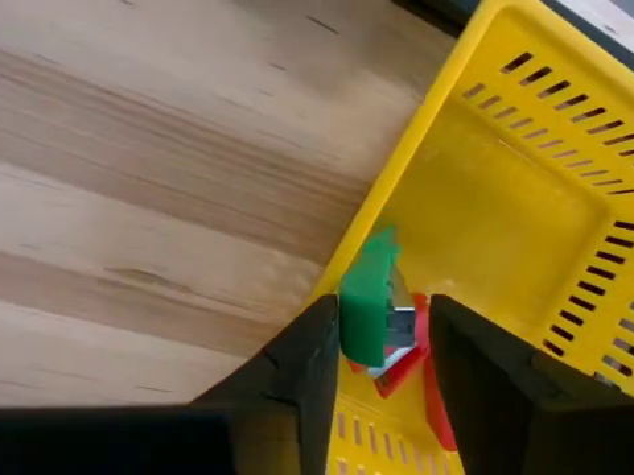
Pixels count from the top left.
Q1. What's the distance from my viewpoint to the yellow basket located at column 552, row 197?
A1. 6.9 inches.

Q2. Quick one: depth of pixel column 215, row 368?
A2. 6.6 inches.

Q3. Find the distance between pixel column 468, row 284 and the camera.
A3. 7.1 inches.

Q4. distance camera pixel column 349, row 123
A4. 6.1 inches.

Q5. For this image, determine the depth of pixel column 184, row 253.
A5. 6.1 inches.

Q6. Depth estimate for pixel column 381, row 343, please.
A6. 3.8 inches.

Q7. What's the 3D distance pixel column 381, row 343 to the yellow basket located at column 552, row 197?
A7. 4.9 inches.

